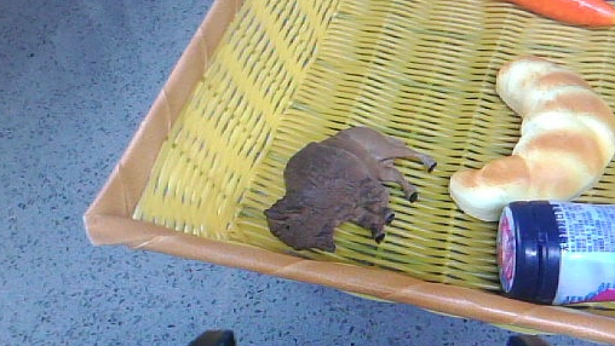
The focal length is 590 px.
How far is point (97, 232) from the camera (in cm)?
22.4
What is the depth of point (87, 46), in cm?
38.2
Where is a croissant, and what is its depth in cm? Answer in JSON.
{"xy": [562, 154], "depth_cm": 29.4}
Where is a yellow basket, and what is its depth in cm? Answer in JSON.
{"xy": [315, 46], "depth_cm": 37.4}
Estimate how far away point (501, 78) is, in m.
0.353
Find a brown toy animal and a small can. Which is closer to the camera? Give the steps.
Brown toy animal: at (333, 178), depth ≈ 28.8 cm
Small can: at (564, 252), depth ≈ 25.6 cm
Comparison: 25.6 < 28.8
Answer: small can
